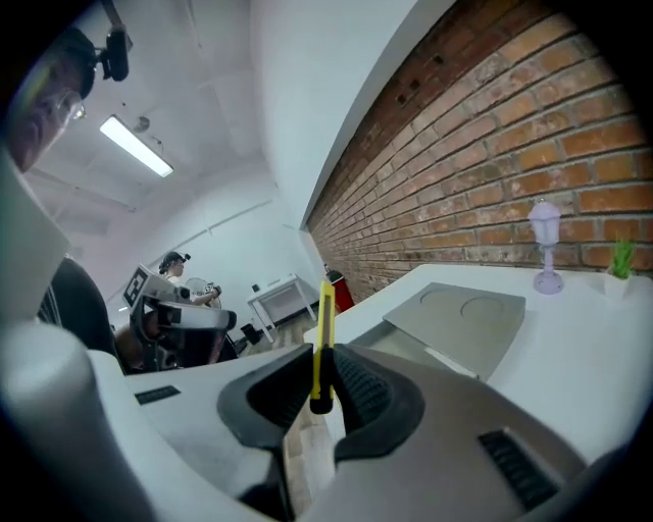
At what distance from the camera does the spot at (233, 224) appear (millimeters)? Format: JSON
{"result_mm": 2203}
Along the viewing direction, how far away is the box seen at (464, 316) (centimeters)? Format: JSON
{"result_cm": 21.0}
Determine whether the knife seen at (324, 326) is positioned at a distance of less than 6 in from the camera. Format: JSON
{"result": true}
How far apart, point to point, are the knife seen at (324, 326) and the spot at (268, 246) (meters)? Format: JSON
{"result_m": 2.457}
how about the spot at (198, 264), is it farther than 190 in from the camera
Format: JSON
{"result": false}
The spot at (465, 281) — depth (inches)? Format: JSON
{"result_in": 14.2}
